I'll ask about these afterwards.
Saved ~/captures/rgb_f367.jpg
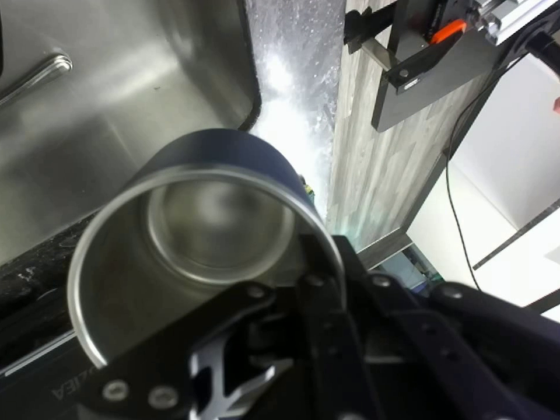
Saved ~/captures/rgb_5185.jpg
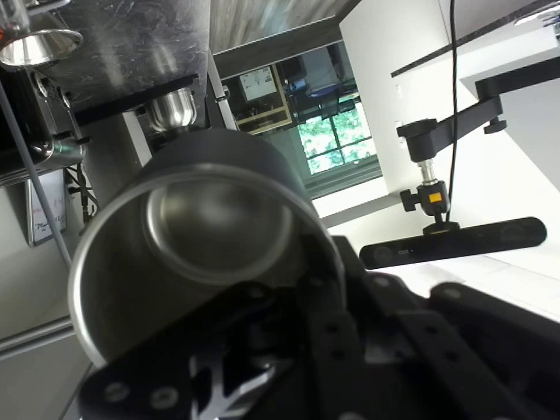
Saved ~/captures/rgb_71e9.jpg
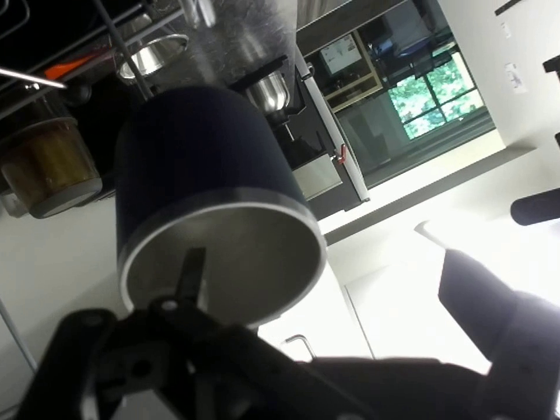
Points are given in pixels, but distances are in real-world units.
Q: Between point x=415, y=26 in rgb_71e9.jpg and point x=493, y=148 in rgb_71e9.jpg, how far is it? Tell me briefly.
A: roughly 148.7 centimeters
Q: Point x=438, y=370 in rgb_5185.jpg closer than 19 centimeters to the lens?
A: yes
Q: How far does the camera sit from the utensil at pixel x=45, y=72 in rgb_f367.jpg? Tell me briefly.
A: Roughly 38.3 centimeters.
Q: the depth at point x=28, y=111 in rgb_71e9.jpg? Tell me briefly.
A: Somewhere near 49.7 centimeters.
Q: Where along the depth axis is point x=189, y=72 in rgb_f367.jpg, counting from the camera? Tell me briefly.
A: It's about 43.5 centimeters away.
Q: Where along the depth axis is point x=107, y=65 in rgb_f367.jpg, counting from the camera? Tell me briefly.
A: Depth: 41.3 centimeters.
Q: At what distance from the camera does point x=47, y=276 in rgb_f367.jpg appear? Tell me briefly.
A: It's 39.9 centimeters away.
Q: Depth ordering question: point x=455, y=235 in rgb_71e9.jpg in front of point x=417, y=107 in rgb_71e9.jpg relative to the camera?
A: yes
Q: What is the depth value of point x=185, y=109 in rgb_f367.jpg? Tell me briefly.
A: 43.3 centimeters, roughly.
